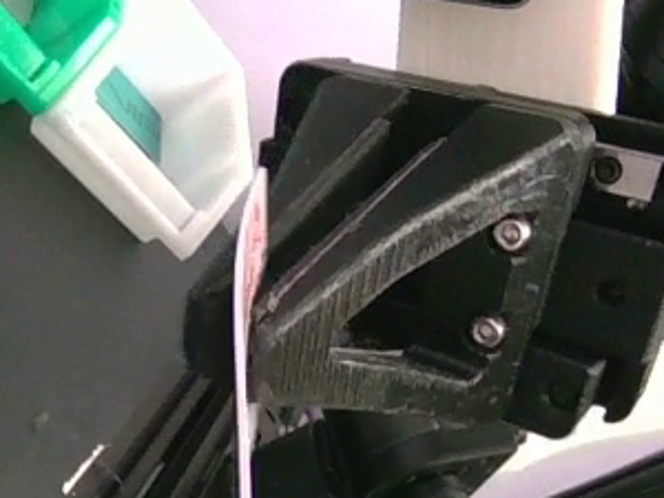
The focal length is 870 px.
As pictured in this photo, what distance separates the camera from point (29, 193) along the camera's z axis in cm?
44.9

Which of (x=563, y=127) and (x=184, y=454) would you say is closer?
(x=563, y=127)

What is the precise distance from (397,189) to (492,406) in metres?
0.056

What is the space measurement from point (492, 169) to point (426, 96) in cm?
3.0

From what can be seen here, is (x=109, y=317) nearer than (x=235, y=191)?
Yes

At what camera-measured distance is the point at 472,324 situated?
18.0 centimetres

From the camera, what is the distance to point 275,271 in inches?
6.04

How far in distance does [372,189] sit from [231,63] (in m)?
0.473

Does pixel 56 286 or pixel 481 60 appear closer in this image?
pixel 481 60

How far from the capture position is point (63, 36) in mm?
480

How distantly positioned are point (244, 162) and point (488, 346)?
38.2 cm

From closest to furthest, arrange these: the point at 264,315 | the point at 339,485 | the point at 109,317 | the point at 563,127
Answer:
the point at 264,315 < the point at 563,127 < the point at 339,485 < the point at 109,317

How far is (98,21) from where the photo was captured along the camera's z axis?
18.36 inches

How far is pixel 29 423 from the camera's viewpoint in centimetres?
35.3

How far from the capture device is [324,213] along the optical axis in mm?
165

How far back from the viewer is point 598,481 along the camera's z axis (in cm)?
75.3

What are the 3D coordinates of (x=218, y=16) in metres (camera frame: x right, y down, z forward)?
(-0.091, -0.181, 0.705)

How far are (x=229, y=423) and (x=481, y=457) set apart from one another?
16.8 centimetres

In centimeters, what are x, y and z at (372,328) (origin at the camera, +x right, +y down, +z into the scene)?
(0.8, 1.7, 18.5)

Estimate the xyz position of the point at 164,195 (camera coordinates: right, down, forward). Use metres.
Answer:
(-0.096, -0.030, 0.500)

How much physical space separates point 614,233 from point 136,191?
0.344 meters

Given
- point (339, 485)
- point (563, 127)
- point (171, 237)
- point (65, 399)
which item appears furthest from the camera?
point (171, 237)

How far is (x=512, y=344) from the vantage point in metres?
0.182
